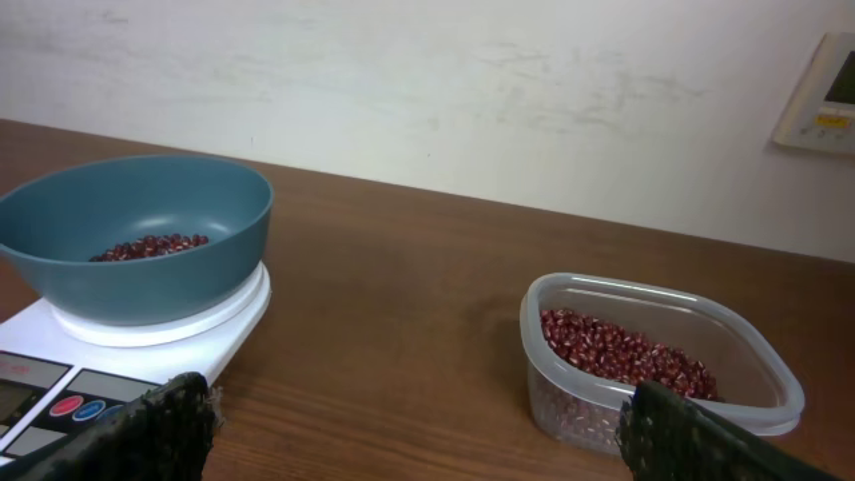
Lateral offset, tool tip to the scale at 80,354? Use metres.

Left 0.222 metres

Suppose you drive the end effector forward by 0.084 metres. Would you still come up short of the scale at 80,354? (yes/no)

Yes

